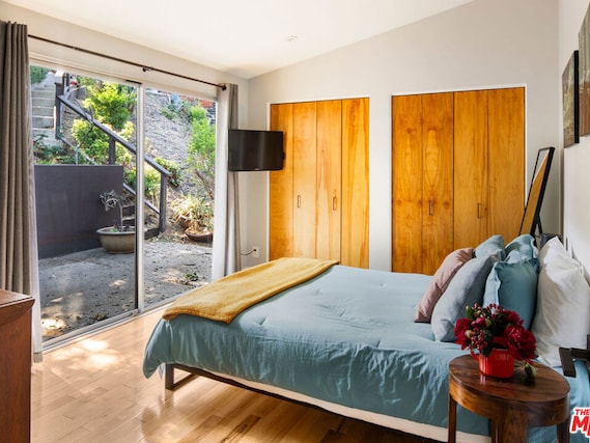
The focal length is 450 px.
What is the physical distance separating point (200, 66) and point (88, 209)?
6.43 ft

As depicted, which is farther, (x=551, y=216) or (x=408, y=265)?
(x=408, y=265)

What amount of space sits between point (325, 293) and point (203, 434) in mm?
1128

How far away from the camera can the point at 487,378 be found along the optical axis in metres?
1.61

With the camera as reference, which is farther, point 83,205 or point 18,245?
point 83,205

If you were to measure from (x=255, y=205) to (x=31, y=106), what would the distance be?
9.05 feet

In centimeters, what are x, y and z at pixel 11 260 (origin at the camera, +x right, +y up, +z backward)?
(-182, -25, -289)

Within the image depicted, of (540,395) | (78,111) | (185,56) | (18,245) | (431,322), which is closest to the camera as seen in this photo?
(540,395)

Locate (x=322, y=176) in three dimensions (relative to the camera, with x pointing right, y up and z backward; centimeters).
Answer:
(31, 50, -506)

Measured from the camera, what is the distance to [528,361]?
165 centimetres

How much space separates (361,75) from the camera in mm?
4765

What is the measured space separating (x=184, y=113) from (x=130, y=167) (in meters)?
0.93

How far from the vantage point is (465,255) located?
8.73 ft

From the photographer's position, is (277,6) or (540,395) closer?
(540,395)

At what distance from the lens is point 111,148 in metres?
3.88

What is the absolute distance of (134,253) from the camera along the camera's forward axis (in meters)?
4.17

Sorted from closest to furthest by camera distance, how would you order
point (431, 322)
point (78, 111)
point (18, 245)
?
point (431, 322) < point (18, 245) < point (78, 111)

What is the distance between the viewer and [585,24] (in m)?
2.17

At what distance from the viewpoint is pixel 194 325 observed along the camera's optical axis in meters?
2.50

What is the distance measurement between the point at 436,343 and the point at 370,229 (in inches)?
109

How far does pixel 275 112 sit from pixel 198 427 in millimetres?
3802

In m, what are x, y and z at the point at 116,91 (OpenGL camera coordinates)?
(-1.54, 1.12, -3.88)

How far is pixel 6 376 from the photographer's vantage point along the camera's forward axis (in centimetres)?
101
